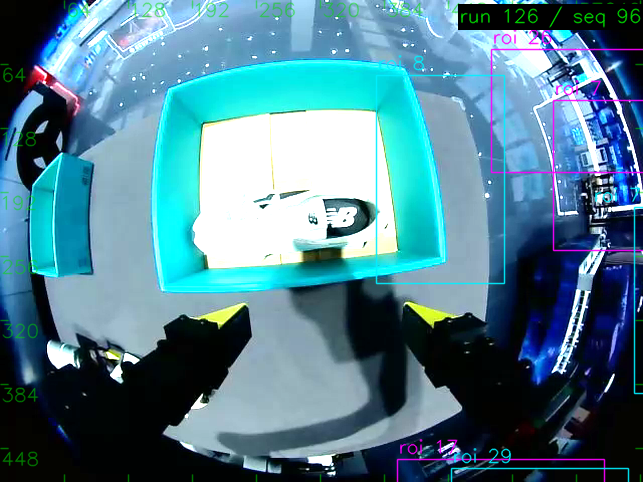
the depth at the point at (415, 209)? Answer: 30.1 centimetres or so.
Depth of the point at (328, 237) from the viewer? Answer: Approximately 31.9 centimetres.
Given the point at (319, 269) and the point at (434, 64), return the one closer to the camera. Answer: The point at (319, 269), it seems.
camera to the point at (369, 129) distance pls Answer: Estimated at 37.7 centimetres.
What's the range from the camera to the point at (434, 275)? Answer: It's 39.4 centimetres away.
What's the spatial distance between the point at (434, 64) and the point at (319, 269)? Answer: Approximately 63.6 centimetres.
